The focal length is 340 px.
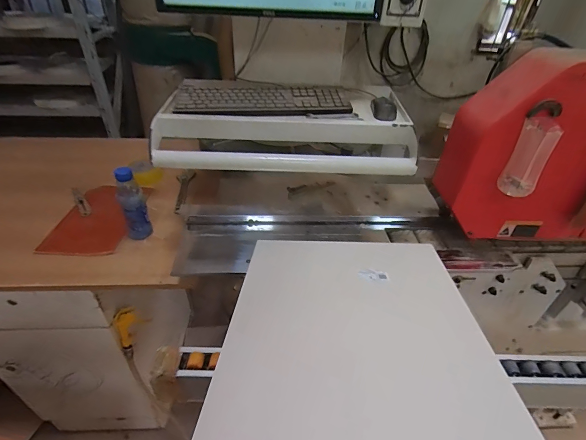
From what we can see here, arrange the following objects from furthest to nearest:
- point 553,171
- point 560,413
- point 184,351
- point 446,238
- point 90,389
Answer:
point 560,413, point 90,389, point 446,238, point 553,171, point 184,351

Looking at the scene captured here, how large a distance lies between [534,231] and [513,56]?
0.428 metres

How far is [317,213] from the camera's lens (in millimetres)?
941

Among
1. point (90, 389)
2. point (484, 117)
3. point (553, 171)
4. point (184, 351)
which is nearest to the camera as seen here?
point (184, 351)

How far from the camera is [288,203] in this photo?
3.124 ft

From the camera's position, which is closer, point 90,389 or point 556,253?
point 556,253

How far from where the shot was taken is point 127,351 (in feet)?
3.422

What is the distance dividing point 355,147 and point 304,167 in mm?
479

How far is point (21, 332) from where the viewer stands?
3.326 ft

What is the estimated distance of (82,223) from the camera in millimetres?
1001

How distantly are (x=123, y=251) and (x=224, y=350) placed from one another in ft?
1.979

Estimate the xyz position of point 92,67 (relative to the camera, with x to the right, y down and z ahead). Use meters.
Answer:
(-1.383, -1.052, 2.354)

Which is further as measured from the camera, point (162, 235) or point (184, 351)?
point (162, 235)

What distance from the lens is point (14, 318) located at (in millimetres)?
977

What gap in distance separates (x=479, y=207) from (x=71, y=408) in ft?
5.194

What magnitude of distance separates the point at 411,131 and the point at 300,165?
0.267 meters

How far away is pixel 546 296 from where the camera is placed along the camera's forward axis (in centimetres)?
99.4

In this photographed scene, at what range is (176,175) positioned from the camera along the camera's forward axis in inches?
47.00

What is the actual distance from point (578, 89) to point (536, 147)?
0.124m

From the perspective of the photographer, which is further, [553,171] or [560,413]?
[560,413]

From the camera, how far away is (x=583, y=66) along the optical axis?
612 millimetres

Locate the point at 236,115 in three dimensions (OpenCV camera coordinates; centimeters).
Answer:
(-13.3, -24.6, 80.4)

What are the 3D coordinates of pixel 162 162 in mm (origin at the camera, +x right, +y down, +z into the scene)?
(-289, -128, 758)
